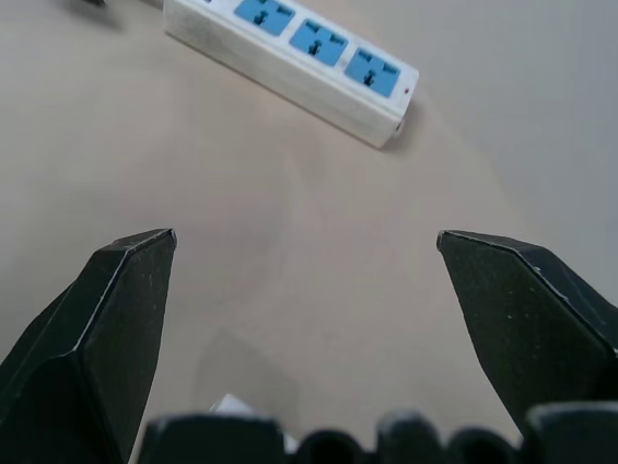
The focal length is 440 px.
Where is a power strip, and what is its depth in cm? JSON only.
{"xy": [221, 12], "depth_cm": 27.4}
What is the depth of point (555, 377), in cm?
6.5
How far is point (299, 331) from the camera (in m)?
0.21
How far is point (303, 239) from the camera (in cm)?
24.1
